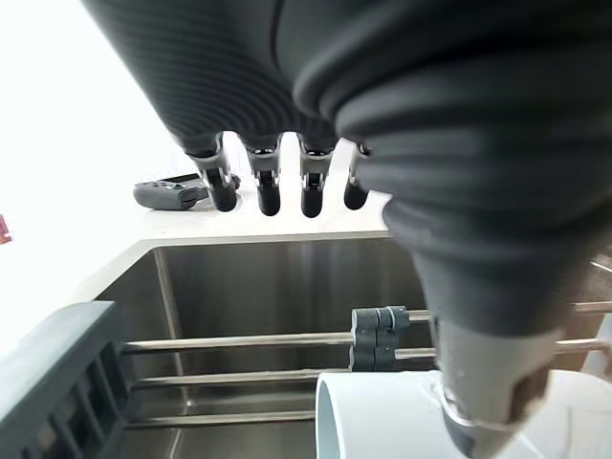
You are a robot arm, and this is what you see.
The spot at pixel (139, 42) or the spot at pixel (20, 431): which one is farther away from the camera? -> the spot at pixel (20, 431)
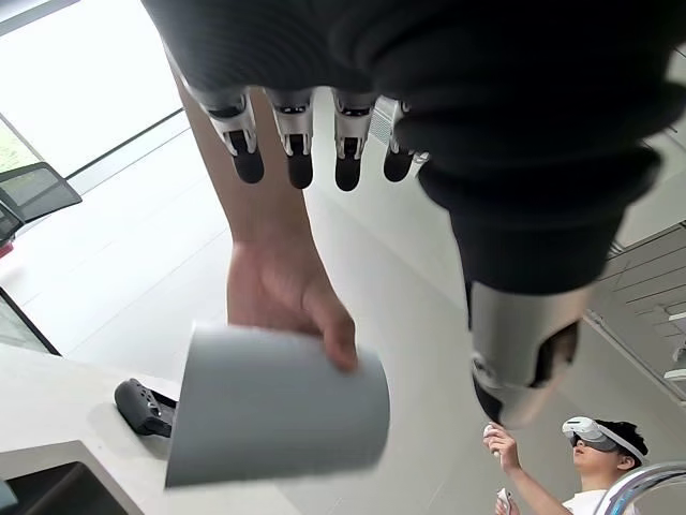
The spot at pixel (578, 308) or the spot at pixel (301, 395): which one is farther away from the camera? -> the spot at pixel (301, 395)
